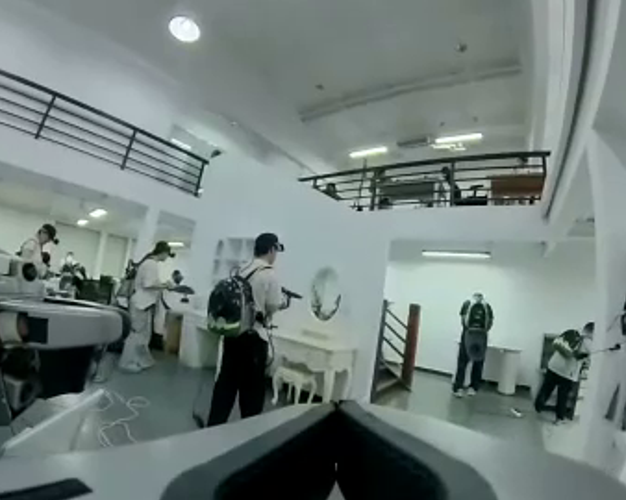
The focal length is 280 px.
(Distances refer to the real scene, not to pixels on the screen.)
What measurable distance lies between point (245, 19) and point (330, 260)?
450.2cm

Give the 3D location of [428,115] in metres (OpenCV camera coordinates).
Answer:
(2.751, -3.310, 6.130)

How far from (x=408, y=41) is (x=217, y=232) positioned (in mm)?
4740

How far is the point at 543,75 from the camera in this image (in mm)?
3111

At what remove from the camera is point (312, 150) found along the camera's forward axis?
290.30 inches

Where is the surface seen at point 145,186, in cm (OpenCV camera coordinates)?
(-295.6, -113.8, 457.8)

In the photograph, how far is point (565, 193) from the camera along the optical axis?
191.2 cm

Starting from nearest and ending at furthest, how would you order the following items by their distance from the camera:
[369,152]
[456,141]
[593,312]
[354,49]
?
[593,312]
[354,49]
[456,141]
[369,152]

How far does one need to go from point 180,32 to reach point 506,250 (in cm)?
663.1

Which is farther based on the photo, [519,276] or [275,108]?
[275,108]

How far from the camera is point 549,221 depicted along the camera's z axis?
2.880 meters

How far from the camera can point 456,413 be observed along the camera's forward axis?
2.736 m

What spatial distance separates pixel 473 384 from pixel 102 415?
441.5 centimetres

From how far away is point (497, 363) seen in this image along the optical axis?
3.733 meters

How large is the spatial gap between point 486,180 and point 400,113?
3.336 m

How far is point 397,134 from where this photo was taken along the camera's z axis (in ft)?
23.167

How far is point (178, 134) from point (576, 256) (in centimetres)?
769.7

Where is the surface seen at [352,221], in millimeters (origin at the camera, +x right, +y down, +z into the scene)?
(445, -326, 3117)

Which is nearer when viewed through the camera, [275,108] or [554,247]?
[554,247]

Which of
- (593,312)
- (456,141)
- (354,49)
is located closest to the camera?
(593,312)

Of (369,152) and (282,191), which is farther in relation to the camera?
(369,152)

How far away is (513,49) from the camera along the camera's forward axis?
12.278 feet

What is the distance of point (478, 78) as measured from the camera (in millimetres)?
4637
